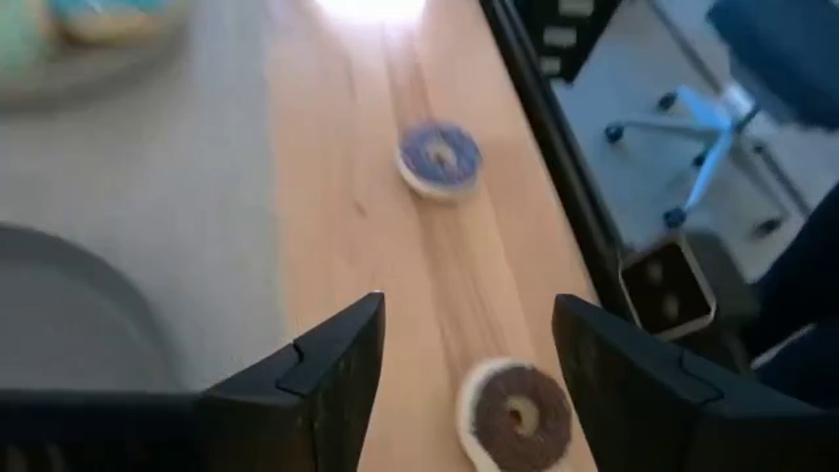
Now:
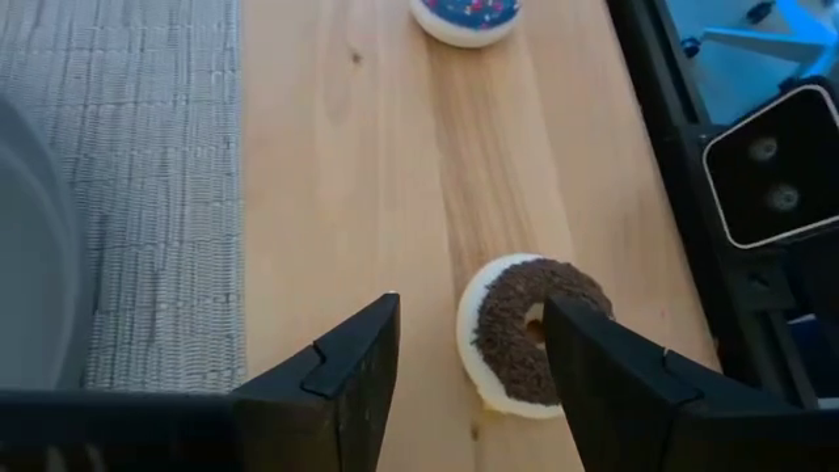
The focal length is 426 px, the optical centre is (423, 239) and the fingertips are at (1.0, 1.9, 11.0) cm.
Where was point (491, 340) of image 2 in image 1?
[484, 431]
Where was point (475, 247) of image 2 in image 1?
[463, 354]
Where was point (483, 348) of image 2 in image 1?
[479, 436]
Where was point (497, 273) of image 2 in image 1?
[482, 374]
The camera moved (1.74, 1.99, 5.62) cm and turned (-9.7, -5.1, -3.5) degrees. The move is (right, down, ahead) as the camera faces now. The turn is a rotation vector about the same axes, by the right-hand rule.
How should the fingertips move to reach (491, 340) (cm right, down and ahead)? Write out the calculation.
Same point in image 1: (484, 431)
Lens distortion: small, but there's too little parallax to triangulate reliably
Depth by eye ≈ 13.2 cm
Right of the camera = (x - centre x) * depth / focal length = (491 - 423) * 13.2 / 426 = 2.1 cm
Down from the camera = (y - centre y) * depth / focal length = (340 - 239) * 13.2 / 426 = 3.1 cm
Offset = (right, down, depth) - fingertips = (2.1, 3.1, 13.2) - (1.0, 1.9, 11.0) = (1.1, 1.2, 2.2) cm
If I closed now, would that point be between the fingertips? no
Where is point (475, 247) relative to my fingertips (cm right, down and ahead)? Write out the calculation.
Same point in image 1: (463, 354)
Lens distortion: small
Without the rotation = (463, 354) rotated by (9.7, 5.1, 3.5) degrees = (495, 283)
Parallax in y = 283 - 247 = 36 px
Pixels from centre = 283 - 239 = 44 px
Depth = (focal length * move down - pixels from centre * move ahead) / parallax = (426 * 1.99 - 44 * 5.62) / 36 = (847.74 - 247.28) / 36 = 600.46 / 36 = 16.7 cm
Right of the camera = (x - centre x) * depth / focal length = (475 - 423) * 16.7 / 426 = 2.0 cm
Down from the camera = (y - centre y) * depth / focal length = (247 - 239) * 16.7 / 426 = 0.3 cm
Offset = (right, down, depth) - fingertips = (2.0, 0.3, 16.7) - (1.0, 1.9, 11.0) = (1.0, -1.6, 5.7) cm
If I closed now, would that point be between the fingertips? no
